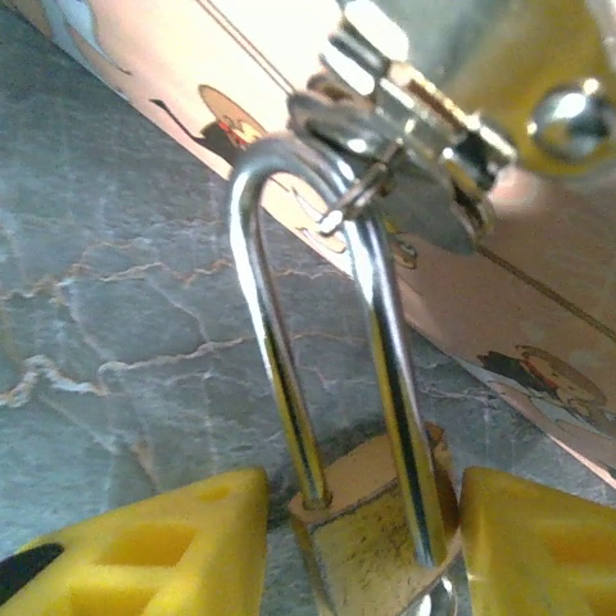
[request] what in-plane offset gets the end effector aligned with the silver shackle at pixel x=303, y=157 in the wrist cam view
Report lengths in inches.
[reply] Left 0.3 in / up 2.5 in
[request] How far is the padlock at pixel x=375, y=516 from where the fingertips are? Report lengths in inches.
[reply] About 0.4 in
